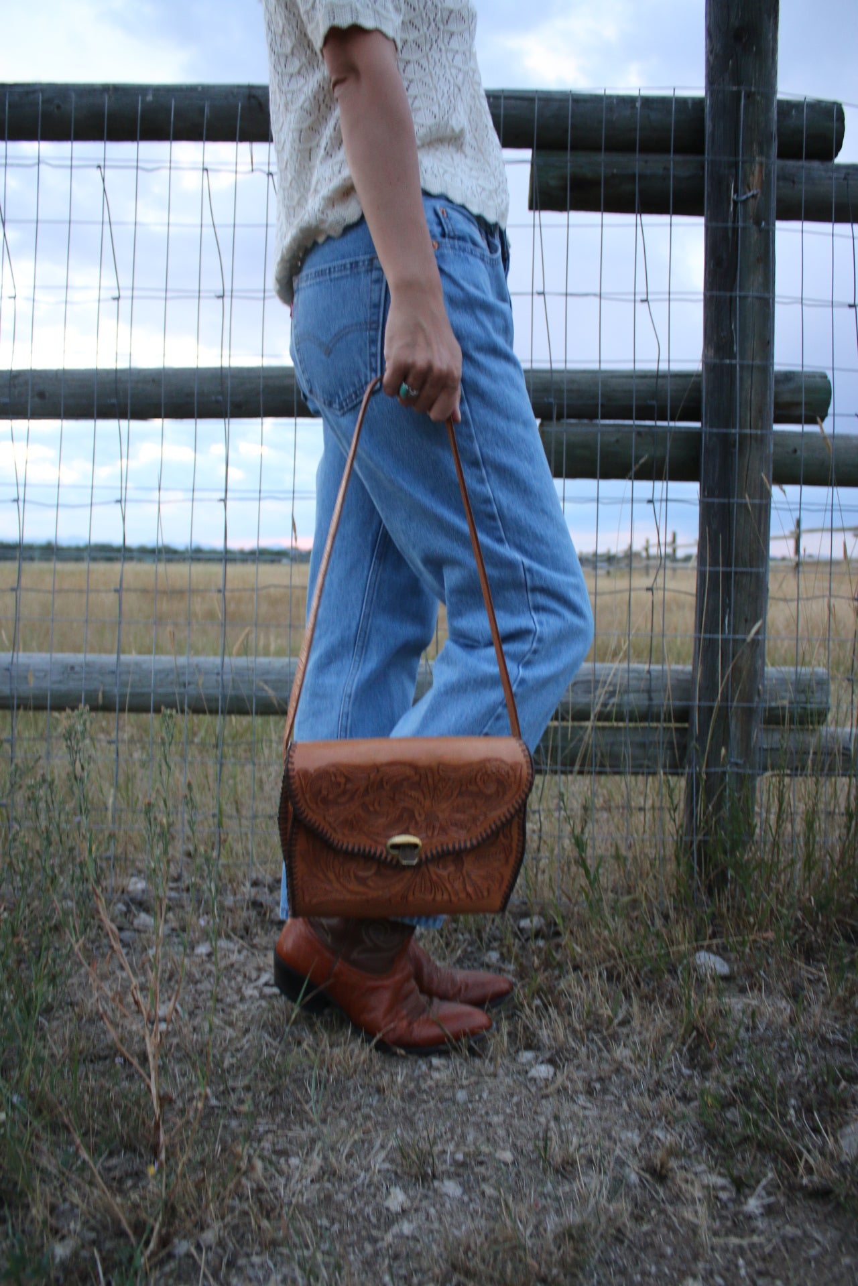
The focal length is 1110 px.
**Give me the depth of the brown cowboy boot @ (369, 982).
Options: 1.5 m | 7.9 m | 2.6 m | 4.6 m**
1.5 m

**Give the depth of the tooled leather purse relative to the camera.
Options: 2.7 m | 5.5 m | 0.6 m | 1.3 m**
1.3 m

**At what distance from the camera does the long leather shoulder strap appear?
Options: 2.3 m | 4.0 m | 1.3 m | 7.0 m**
1.3 m

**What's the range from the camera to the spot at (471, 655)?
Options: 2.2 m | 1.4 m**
1.4 m

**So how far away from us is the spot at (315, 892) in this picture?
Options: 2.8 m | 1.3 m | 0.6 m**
1.3 m

